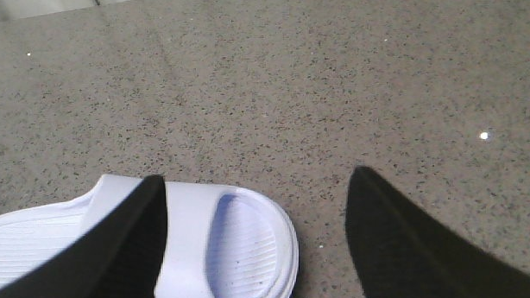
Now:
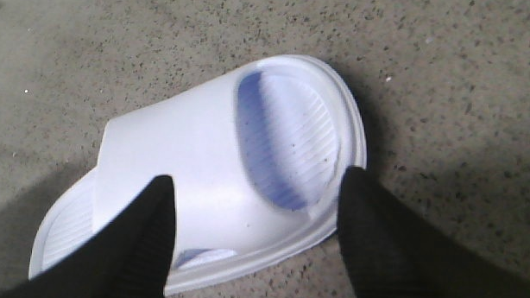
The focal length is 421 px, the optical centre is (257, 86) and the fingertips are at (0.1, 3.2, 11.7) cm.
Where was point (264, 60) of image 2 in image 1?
[242, 189]
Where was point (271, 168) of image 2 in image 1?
[213, 272]
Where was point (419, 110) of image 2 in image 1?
[333, 279]
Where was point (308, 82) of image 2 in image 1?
[269, 221]
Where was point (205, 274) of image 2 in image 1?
out of view
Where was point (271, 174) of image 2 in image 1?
[214, 275]
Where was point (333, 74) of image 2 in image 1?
[290, 224]
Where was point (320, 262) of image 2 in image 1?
out of view
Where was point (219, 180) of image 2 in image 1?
[182, 260]
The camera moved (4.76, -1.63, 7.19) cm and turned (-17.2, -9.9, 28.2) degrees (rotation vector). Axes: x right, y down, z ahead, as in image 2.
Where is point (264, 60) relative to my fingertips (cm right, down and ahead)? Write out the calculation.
Match in image 1: (242, 189)
Lens distortion: small
Without the rotation = (242, 189) rotated by (17.2, 9.9, -28.2) degrees = (332, 43)
Parallax in x = 332 - 264 = 68 px
Pixels from centre = 332 - 257 = 75 px
Depth = (focal length * move right - pixels from centre * move ahead) / parallax = (421 * 4.76 - 75 * 7.19) / 68 = (2003.96 - 539.25) / 68 = 1464.71 / 68 = 21.5 cm
Right of the camera = (x - centre x) * depth / focal length = (264 - 257) * 21.5 / 421 = 0.4 cm
Down from the camera = (y - centre y) * depth / focal length = (60 - 86) * 21.5 / 421 = -1.3 cm
From the fingertips = (right, down, depth) - fingertips = (0.4, -1.3, 21.5) - (0.1, 3.2, 11.7) = (0.3, -4.5, 9.8) cm
Between the fingers? no
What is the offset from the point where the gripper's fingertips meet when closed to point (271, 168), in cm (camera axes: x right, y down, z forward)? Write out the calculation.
Match in image 1: (213, 272)
Lens distortion: small
Without the rotation = (213, 272) rotated by (17.2, 9.9, -28.2) degrees = (342, 122)
Parallax in x = 342 - 271 = 71 px
Pixels from centre = 342 - 257 = 85 px
Depth = (focal length * move right - pixels from centre * move ahead) / parallax = (421 * 4.76 - 85 * 7.19) / 71 = (2003.96 - 611.15) / 71 = 1392.81 / 71 = 19.6 cm
Right of the camera = (x - centre x) * depth / focal length = (271 - 257) * 19.6 / 421 = 0.7 cm
Down from the camera = (y - centre y) * depth / focal length = (168 - 86) * 19.6 / 421 = 3.8 cm
From the fingertips = (right, down, depth) - fingertips = (0.7, 3.8, 19.6) - (0.1, 3.2, 11.7) = (0.6, 0.6, 7.9) cm
Between the fingers? no
